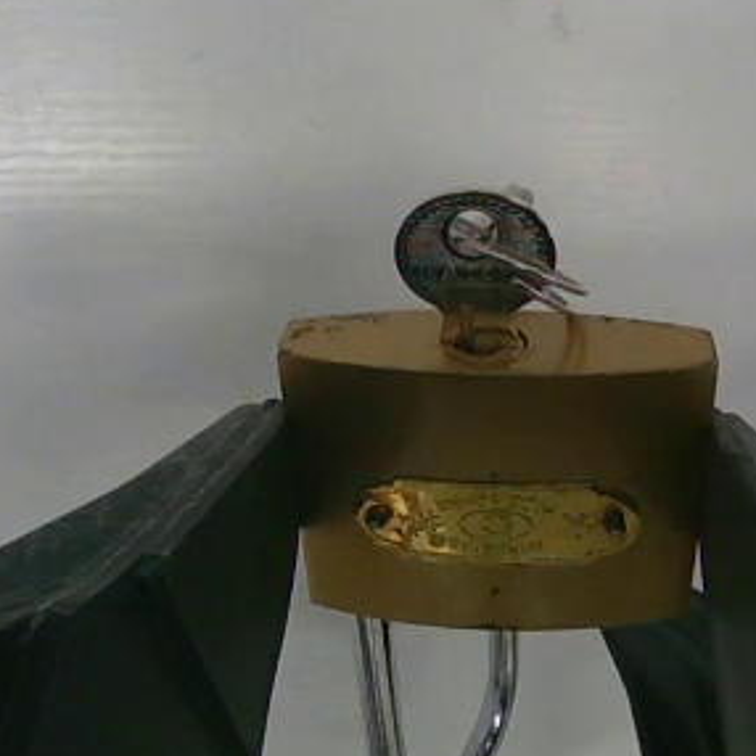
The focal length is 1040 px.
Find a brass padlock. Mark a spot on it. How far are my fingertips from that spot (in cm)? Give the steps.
Where the fingertips would meet: pixel (500, 424), depth: about 15.0 cm
Brass padlock: pixel (500, 461), depth: about 13.3 cm
Forward = object depth - fingertip depth = 13.3 - 15.0 = -1.7 cm
Right of the fingertips: about 0.1 cm
Down from the fingertips: about 0.3 cm
Distance = sqrt(forward^2 + right^2 + down^2) = sqrt((-1.7)^2 + 0.1^2 + 0.3^2) = 1.7 cm
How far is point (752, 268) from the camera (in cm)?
29.5
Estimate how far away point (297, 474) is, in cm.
13.8
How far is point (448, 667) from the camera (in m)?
0.265
